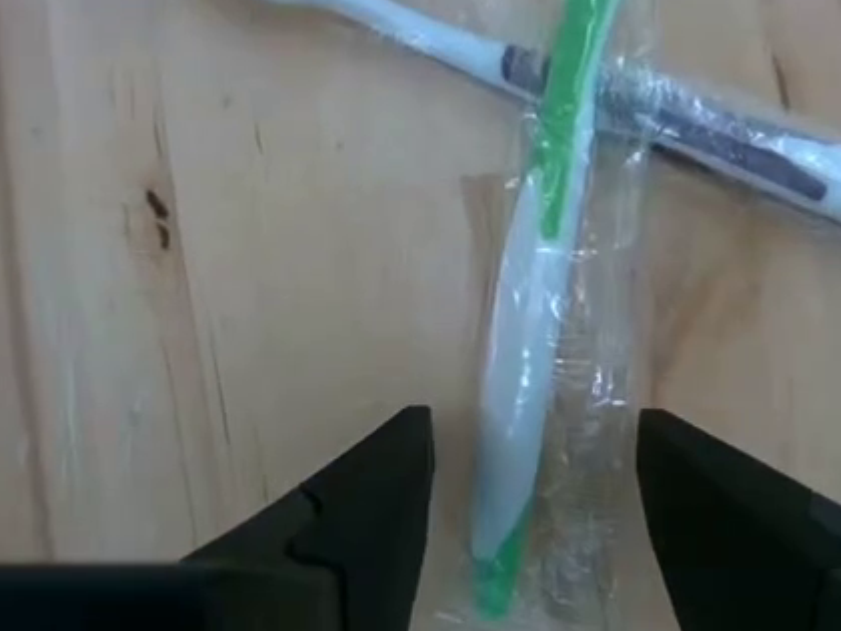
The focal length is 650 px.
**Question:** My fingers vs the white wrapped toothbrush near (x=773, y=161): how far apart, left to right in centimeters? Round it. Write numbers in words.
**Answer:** Five centimetres right.

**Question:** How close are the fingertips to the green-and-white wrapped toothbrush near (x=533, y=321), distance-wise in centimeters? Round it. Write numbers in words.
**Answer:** Two centimetres.

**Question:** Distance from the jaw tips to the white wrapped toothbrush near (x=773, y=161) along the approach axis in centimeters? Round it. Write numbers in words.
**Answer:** Three centimetres.

